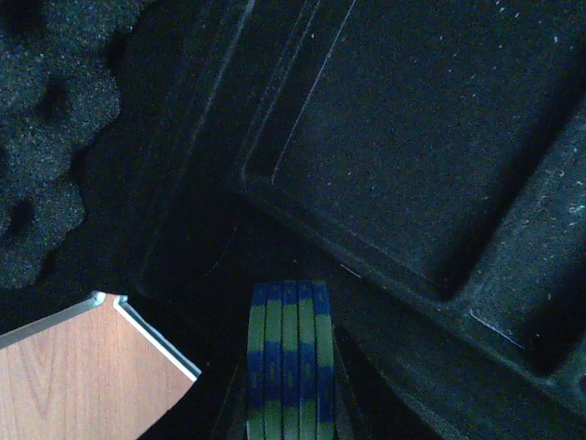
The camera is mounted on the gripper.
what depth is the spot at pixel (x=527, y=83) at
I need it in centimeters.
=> 8.8 cm
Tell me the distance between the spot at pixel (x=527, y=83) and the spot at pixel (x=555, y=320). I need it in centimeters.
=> 5.9 cm
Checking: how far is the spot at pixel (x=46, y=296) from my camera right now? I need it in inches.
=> 4.4 in
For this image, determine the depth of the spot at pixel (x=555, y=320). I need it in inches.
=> 3.4 in
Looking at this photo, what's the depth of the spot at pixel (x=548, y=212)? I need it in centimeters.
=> 8.7 cm
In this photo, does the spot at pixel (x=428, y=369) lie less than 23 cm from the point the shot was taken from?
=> yes
